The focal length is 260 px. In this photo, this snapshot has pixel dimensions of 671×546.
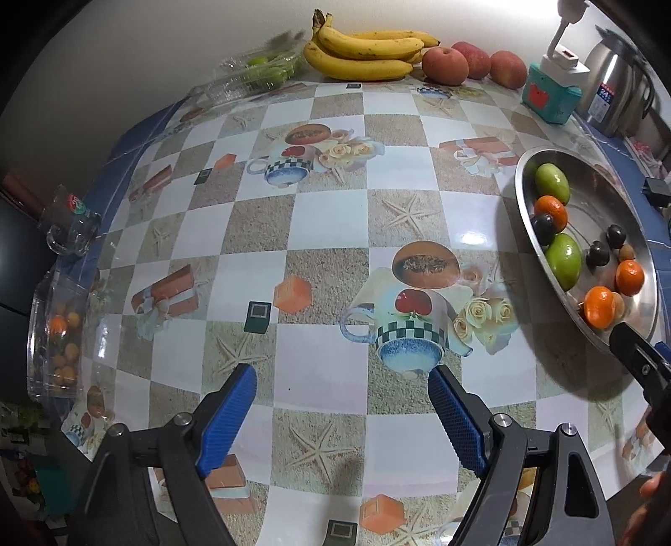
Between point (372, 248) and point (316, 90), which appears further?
point (316, 90)

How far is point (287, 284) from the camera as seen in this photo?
0.652ft

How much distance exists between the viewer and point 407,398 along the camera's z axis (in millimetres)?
161

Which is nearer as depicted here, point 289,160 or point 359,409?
point 359,409

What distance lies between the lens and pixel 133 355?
0.198 meters

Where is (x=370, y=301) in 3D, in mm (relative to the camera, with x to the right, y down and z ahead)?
(23, 4, 186)

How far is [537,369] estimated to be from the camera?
15.2cm

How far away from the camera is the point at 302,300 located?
192mm

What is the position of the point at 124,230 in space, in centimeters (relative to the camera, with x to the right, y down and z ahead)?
(-30.3, -9.2, 25.9)

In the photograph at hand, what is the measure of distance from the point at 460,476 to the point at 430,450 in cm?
3.5

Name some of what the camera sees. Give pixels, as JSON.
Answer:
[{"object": "glass mug", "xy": [69, 227]}, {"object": "bowl", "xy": [587, 210]}]

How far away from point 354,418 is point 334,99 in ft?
1.197

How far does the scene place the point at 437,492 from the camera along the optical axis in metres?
0.134

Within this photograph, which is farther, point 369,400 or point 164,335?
point 164,335

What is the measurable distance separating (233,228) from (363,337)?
158 mm

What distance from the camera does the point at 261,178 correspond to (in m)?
0.241

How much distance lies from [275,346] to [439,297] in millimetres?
126

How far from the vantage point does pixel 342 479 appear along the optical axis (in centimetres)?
14.7
